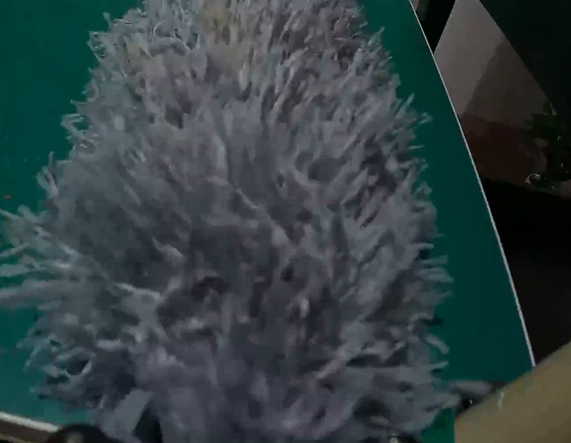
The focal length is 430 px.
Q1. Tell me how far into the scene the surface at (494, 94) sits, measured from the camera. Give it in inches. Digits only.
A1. 69.6

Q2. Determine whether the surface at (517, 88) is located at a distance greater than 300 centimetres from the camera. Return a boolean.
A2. false

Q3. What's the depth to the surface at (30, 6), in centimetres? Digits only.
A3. 24.7

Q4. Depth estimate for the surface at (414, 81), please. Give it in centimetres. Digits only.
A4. 25.3

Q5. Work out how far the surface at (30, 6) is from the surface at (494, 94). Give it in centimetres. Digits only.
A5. 187.8

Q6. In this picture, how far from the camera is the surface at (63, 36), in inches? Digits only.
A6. 8.9

